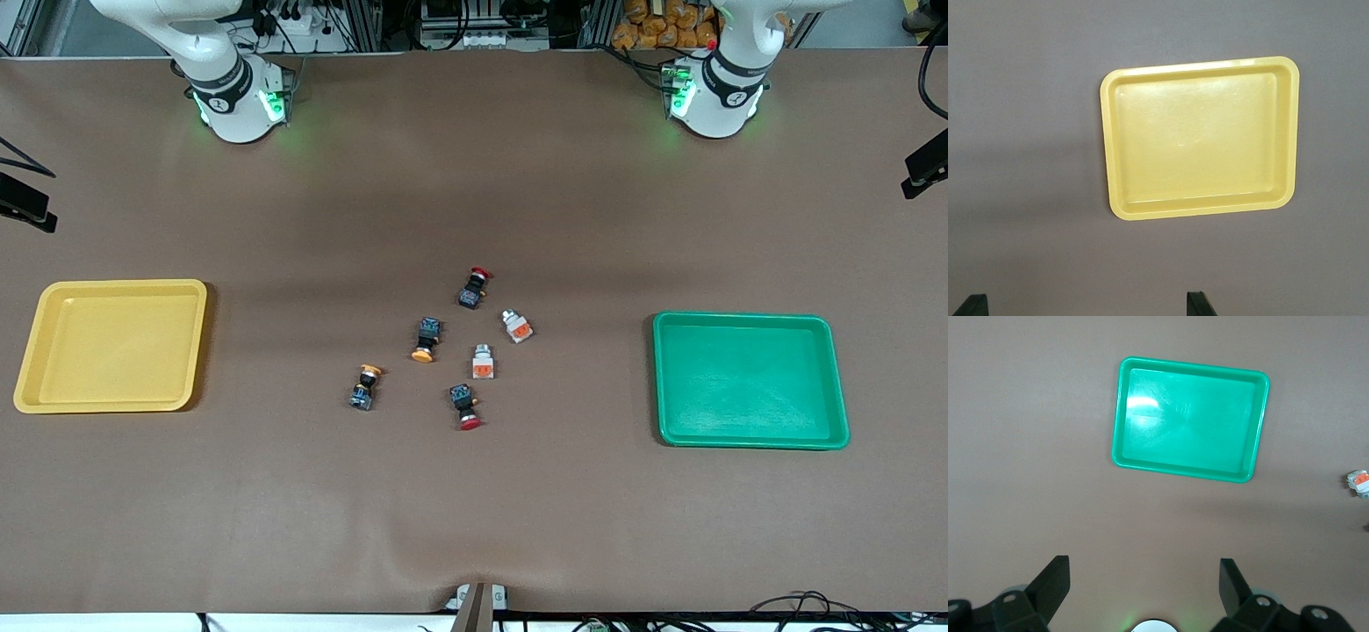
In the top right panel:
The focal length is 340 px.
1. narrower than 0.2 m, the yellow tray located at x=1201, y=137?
No
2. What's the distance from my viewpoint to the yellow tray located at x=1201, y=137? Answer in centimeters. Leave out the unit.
60
